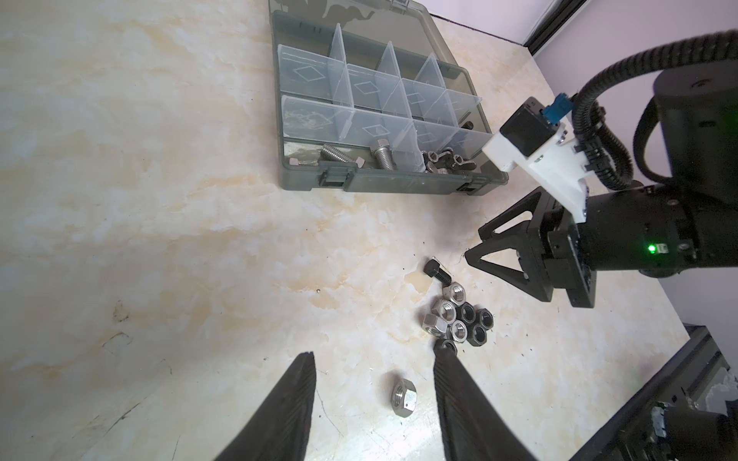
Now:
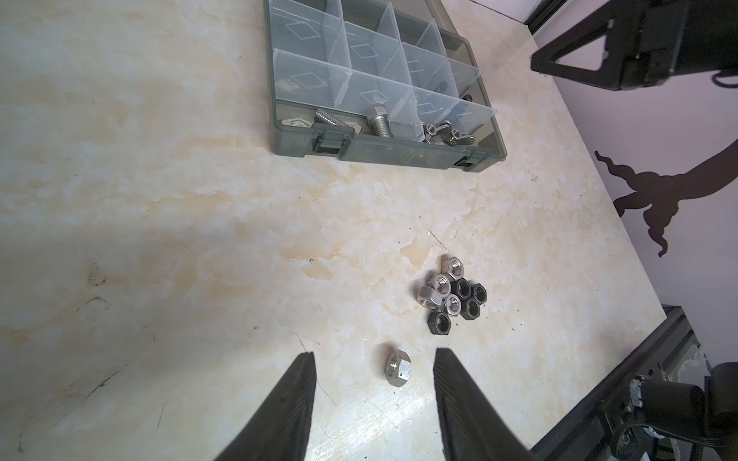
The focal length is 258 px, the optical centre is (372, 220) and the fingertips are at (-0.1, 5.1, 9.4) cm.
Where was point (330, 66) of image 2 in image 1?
[334, 107]
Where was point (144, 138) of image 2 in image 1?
[165, 181]
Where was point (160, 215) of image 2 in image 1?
[178, 253]
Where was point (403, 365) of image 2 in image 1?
[409, 395]
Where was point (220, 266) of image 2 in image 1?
[232, 299]
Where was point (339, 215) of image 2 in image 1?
[345, 244]
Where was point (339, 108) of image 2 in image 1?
[344, 142]
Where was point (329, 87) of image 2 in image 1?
[334, 124]
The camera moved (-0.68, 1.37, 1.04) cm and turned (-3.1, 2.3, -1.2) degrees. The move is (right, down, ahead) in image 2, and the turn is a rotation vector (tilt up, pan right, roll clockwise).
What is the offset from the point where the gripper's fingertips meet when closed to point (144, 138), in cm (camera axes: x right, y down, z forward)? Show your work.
In image 1: (165, 181)
Lens distortion: small, but non-square pixels can throw off triangulation
Estimated depth ≈ 20.8 cm
Right of the camera ≈ -18.5 cm
Down from the camera ≈ -6.1 cm
Offset = (right, down, depth) − fingertips = (-18.5, -6.1, 20.8) − (-0.1, 5.1, 9.4) = (-18.4, -11.2, 11.4) cm
Between the fingers? no
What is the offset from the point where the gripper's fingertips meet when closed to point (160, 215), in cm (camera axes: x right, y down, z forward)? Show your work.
In image 1: (178, 253)
Lens distortion: small, but non-square pixels can throw off triangulation
Estimated depth ≈ 19.6 cm
Right of the camera = (x − centre x) × depth ÷ focal length = (160 − 372) × 19.6 ÷ 258 = -16.1 cm
Down from the camera = (y − centre y) × depth ÷ focal length = (215 − 220) × 19.6 ÷ 258 = -0.4 cm
Offset = (right, down, depth) − fingertips = (-16.1, -0.4, 19.6) − (-0.1, 5.1, 9.4) = (-16.0, -5.5, 10.2) cm
Between the fingers? no
